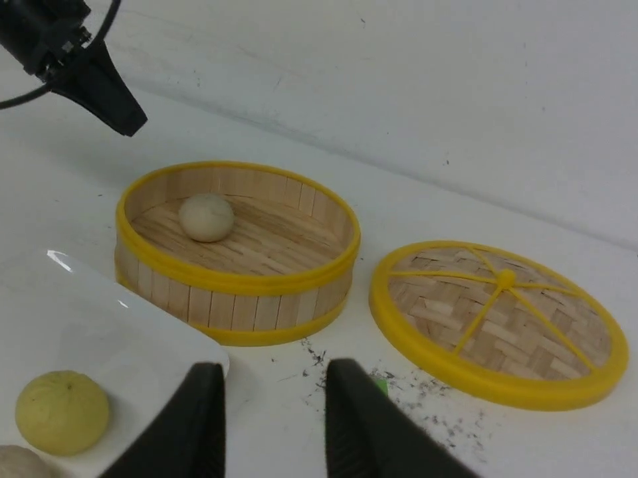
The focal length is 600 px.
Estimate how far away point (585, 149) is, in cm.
70.1
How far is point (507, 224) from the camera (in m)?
0.73
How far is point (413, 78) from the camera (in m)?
0.78
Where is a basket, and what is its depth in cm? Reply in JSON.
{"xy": [254, 286], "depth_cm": 45.8}
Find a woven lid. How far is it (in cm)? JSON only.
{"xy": [487, 319], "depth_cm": 50.4}
